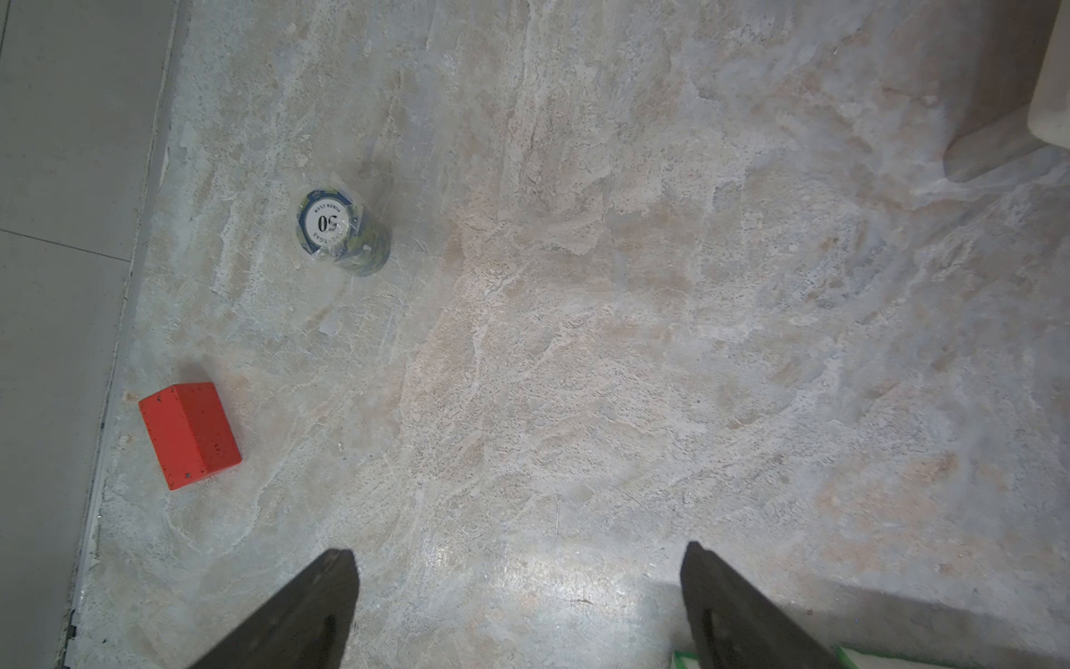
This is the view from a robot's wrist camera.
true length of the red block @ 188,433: 2 in
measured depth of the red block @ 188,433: 9 in
